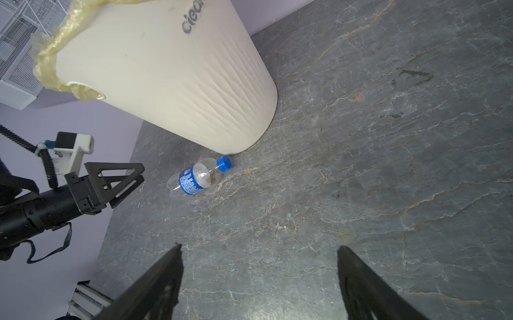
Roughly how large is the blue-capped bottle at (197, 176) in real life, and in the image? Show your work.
Physical span ≈ 15.6 cm
Edges: (169, 191), (230, 160)
Apparent span = √((230 - 169)² + (191 - 160)²) = 68 px
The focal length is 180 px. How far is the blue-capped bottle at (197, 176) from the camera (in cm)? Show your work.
Distance = focal length × physical span / apparent span = 180 × 15.6 / 68 = 41.3 cm
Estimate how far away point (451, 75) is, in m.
0.253
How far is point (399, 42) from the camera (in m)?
0.307
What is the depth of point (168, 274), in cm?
8.2
